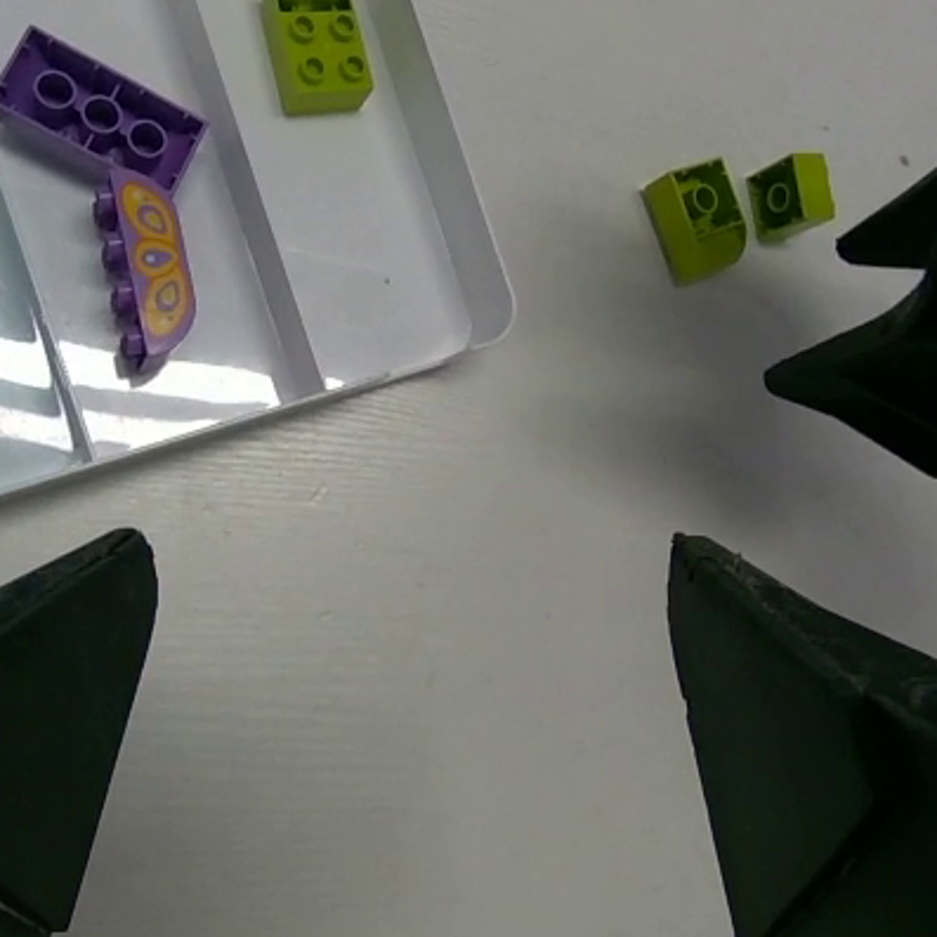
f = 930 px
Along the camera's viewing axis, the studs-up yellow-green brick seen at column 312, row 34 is 13.5 in out.
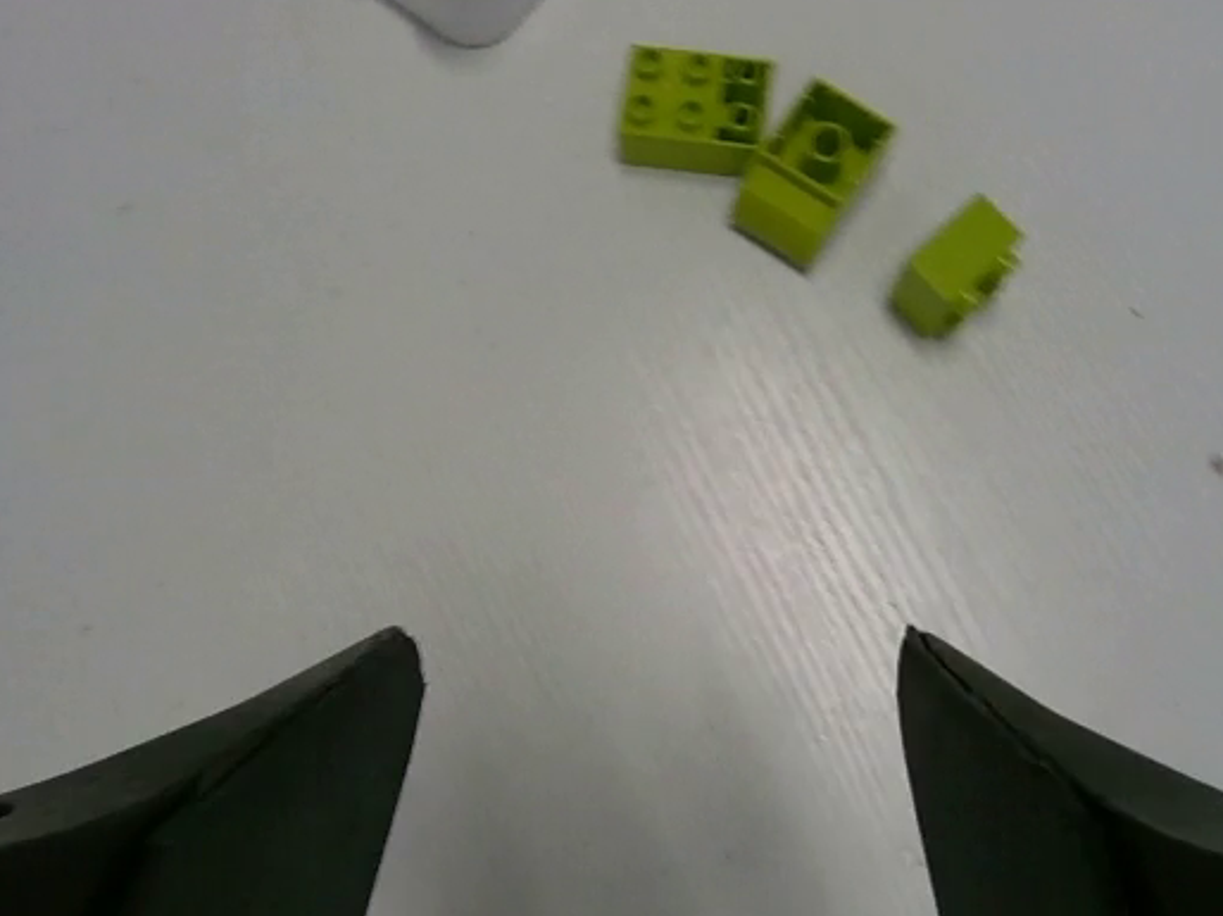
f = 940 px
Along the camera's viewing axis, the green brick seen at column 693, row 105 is 11.6 in out.
